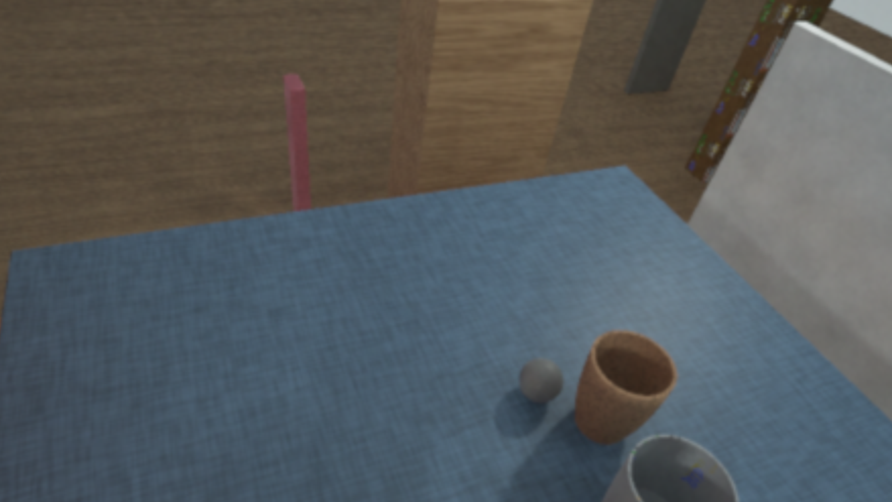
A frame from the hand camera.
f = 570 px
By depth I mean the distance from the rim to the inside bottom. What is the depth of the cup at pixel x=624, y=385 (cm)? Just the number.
7.7

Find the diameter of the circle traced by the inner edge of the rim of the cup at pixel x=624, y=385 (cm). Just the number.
6.3

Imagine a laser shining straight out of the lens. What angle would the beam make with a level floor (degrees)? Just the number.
41

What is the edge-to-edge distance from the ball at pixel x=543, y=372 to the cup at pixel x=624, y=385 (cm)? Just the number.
1.2

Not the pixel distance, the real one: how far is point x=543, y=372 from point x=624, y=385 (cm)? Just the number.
7.8

